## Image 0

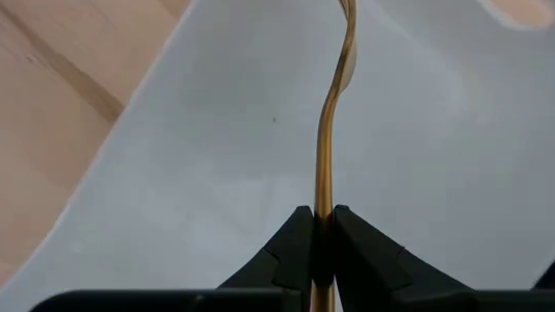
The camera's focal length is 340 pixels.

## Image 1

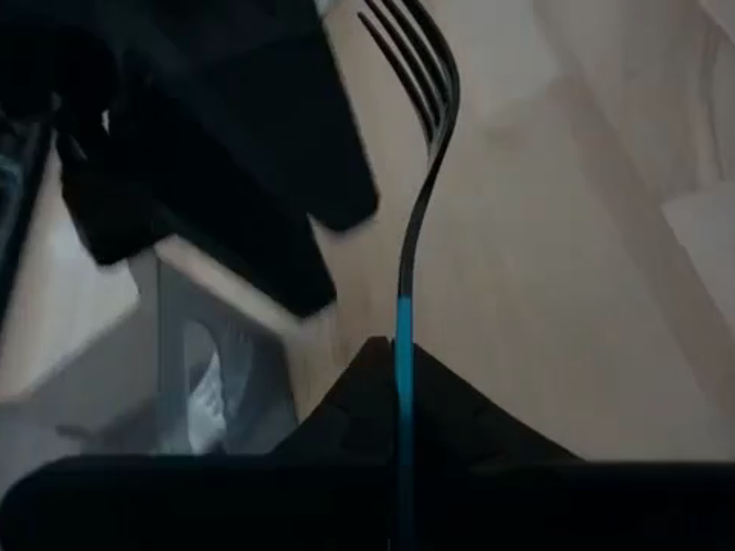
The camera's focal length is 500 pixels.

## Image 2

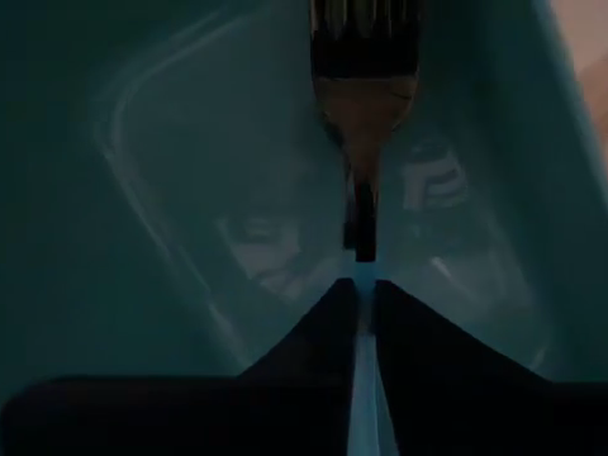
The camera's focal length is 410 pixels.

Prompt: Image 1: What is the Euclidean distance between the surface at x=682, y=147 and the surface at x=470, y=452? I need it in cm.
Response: 16.8

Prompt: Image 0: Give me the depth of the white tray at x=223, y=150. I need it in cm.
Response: 17.0

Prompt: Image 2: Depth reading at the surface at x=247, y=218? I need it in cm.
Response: 15.0

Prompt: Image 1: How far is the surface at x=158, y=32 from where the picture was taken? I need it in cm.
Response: 8.0

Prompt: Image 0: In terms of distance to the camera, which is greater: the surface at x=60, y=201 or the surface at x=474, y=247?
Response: surface at x=474, y=247

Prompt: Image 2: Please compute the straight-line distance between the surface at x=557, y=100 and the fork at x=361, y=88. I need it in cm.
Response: 7.7

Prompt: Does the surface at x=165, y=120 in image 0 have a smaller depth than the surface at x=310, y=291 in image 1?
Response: nope

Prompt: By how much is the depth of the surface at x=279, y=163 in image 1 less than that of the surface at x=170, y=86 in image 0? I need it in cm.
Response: 7.9

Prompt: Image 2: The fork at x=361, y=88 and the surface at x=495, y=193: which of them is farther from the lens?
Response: surface at x=495, y=193

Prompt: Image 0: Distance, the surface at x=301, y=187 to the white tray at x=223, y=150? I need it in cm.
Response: 4.5

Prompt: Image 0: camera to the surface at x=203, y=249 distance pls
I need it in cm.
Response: 17.8

